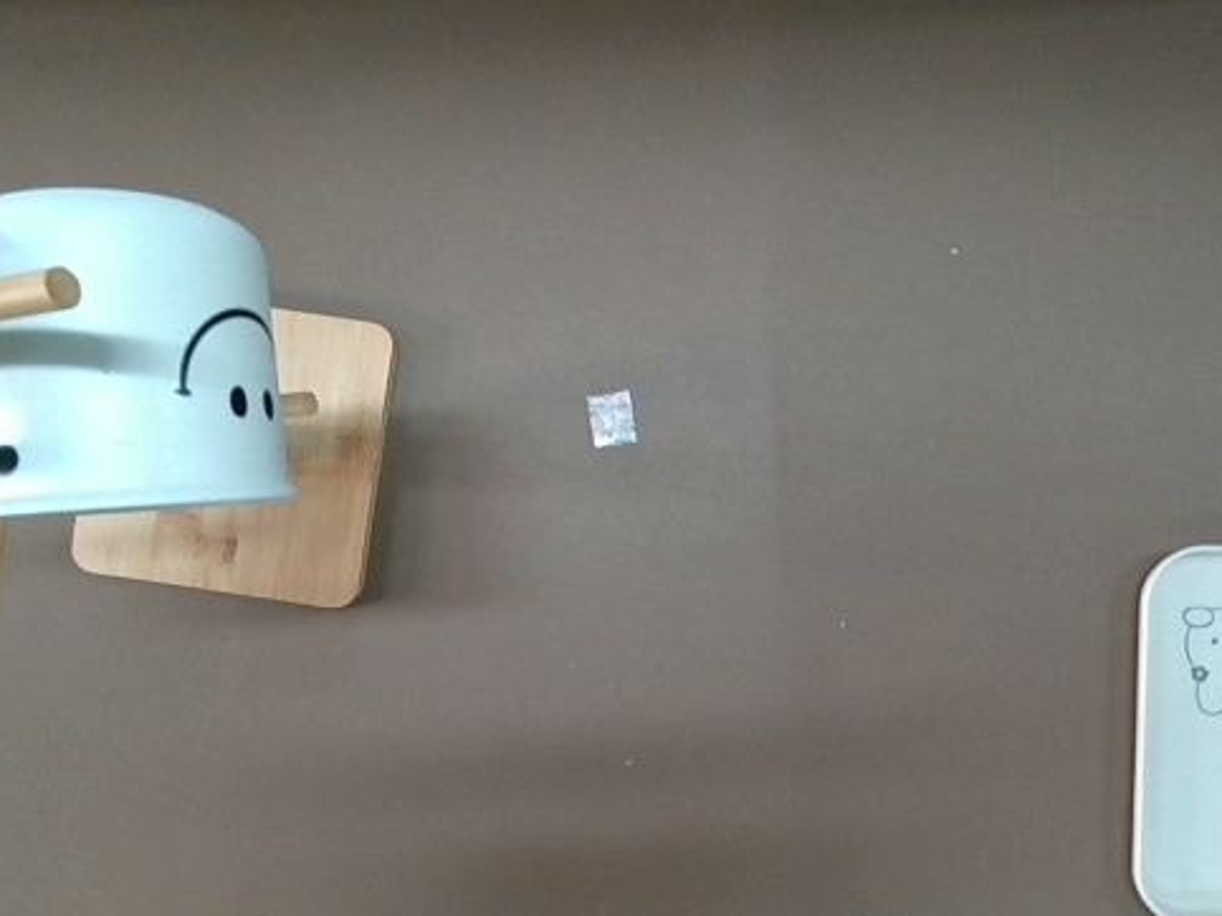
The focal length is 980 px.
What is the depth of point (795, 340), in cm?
55.3
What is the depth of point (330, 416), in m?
0.541
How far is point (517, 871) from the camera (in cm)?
56.0
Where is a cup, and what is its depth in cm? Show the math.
Pixel: (132, 401)
Edge pixels: (43, 189), (63, 513)
Apparent span = sqrt((63 - 43)^2 + (513 - 189)^2) = 325 px
Physical span ≈ 8.7 cm
Distance = focal length * physical span / apparent span = 980 * 8.7 / 325 = 26.2 cm
